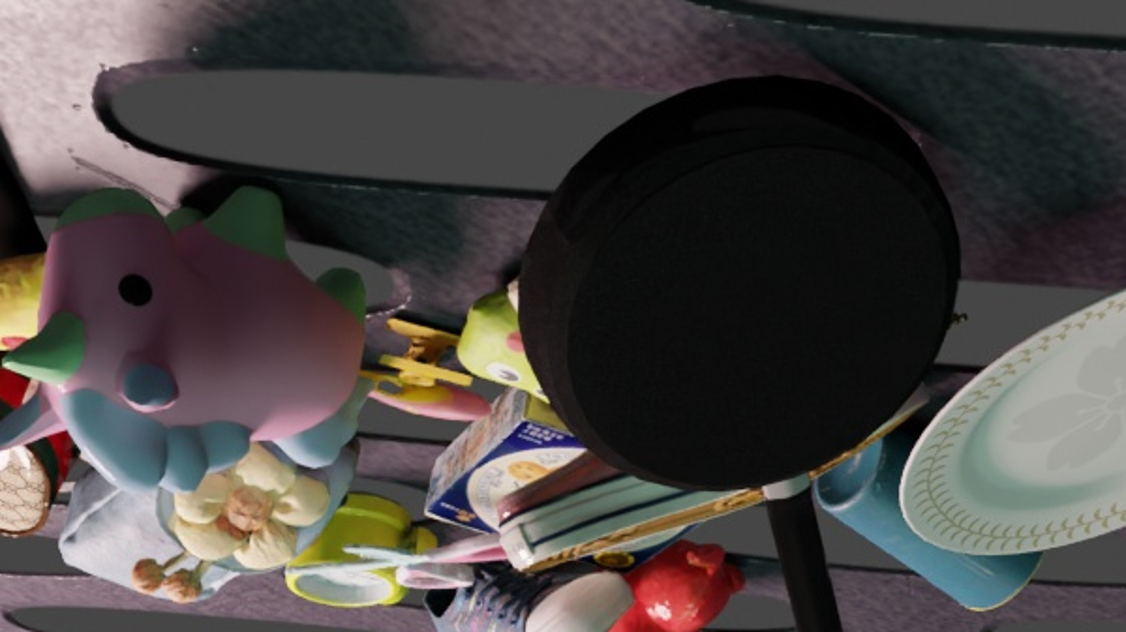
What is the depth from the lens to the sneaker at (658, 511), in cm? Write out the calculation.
Opposite edges: (500, 500), (906, 419)
Actual size parallel to the image plane ≈ 22.0 cm
Size in the image = √((906 − 500)² + (500 − 419)²) = 414 px
Focal length ≈ 1720 px
Depth = focal length × actual size / size in the image = 1720 × 22.0 / 414 = 91.4 cm
